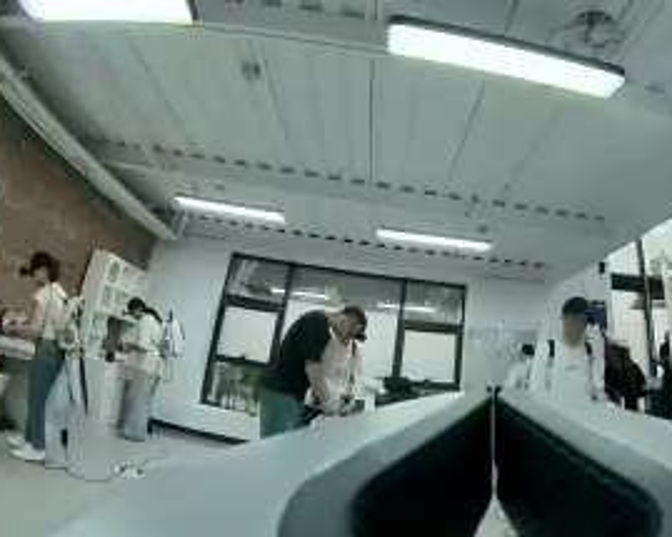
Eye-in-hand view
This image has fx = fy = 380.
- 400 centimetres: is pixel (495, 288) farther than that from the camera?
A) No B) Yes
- B) Yes
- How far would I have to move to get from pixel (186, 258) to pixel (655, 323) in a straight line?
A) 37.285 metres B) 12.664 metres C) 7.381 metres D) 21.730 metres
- C) 7.381 metres
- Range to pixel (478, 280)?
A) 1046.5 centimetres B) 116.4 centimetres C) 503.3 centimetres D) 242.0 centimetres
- C) 503.3 centimetres
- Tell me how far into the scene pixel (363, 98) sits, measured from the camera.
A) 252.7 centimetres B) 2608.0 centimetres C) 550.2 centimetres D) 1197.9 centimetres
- A) 252.7 centimetres
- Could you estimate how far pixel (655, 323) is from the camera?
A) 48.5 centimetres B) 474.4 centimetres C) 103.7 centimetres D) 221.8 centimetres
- B) 474.4 centimetres
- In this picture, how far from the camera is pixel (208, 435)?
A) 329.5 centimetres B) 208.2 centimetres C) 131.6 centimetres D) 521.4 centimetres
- D) 521.4 centimetres
